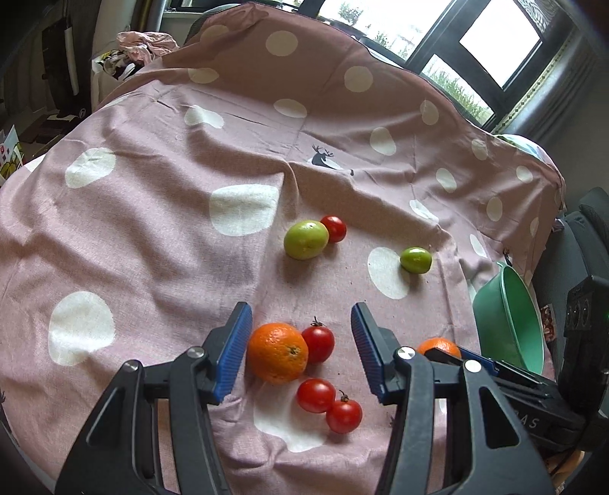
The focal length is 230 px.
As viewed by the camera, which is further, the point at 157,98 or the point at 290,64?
the point at 290,64

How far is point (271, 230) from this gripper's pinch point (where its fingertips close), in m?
0.086

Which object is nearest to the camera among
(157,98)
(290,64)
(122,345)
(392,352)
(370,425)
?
(392,352)

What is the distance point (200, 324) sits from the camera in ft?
0.462

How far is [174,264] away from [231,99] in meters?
0.331

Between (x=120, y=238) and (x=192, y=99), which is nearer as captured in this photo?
(x=120, y=238)

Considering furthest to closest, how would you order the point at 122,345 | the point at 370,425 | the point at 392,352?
1. the point at 370,425
2. the point at 122,345
3. the point at 392,352

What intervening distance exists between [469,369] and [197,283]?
17.4 cm

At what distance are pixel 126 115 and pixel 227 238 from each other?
264mm

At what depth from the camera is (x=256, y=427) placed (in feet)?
0.400

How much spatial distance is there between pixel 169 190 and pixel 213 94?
0.258m

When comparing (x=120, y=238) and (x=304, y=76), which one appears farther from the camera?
(x=304, y=76)

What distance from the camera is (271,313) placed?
0.601ft

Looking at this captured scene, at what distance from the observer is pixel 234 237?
0.183 meters

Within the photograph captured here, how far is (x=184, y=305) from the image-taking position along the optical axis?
14.7cm

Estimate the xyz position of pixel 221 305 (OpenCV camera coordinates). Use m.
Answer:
(-0.056, 0.038, 0.147)

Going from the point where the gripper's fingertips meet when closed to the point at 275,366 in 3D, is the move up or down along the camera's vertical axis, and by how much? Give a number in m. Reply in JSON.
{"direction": "down", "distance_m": 0.038}

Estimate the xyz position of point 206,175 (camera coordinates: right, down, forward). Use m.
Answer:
(-0.102, -0.076, 0.217)

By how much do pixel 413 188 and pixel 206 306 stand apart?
421mm

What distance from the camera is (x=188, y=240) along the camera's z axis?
0.179 metres

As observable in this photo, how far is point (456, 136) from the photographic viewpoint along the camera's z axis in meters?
0.484

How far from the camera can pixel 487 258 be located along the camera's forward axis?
39.9cm

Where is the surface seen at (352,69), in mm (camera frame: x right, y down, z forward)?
(104, -397, 394)

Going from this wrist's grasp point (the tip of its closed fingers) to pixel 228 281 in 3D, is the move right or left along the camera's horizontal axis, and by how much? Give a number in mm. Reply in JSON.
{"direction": "left", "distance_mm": 55}

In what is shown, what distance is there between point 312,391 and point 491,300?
10.81 inches

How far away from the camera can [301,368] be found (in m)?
0.139

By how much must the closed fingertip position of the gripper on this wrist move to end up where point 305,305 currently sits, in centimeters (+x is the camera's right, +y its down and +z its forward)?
(0.0, 1.5, 7.1)
